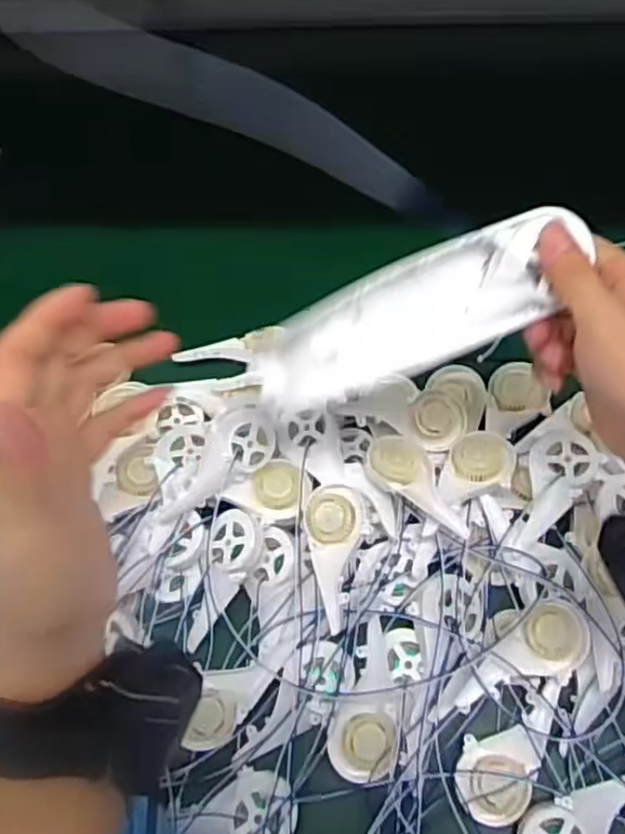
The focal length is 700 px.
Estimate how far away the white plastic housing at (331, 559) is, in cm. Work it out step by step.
Edge pixels: (332, 485), (332, 634)
True size: about 9.7 cm
Size in pixels = 634 - 485 = 149 px
Depth = focal length * true size / size in pixels = 700 * 9.7 / 149 = 45.6 cm
